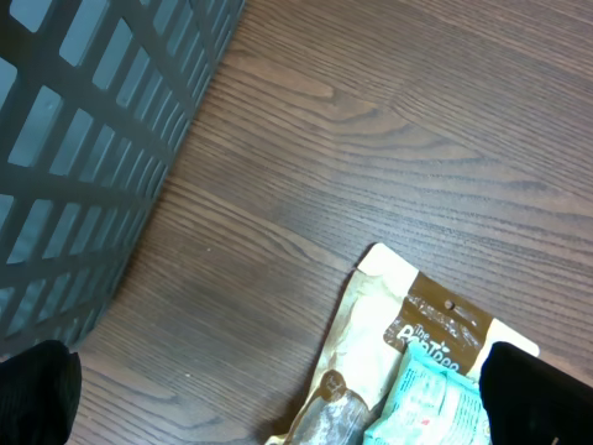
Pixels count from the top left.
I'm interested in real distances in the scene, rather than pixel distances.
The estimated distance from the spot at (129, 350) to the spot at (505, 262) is 0.316m.
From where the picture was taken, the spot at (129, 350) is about 0.324m away.
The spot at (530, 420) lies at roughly 0.081m from the camera.
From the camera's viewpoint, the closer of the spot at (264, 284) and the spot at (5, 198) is the spot at (5, 198).
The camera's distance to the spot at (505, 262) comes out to 0.333m.
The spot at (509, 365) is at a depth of 0.088m.
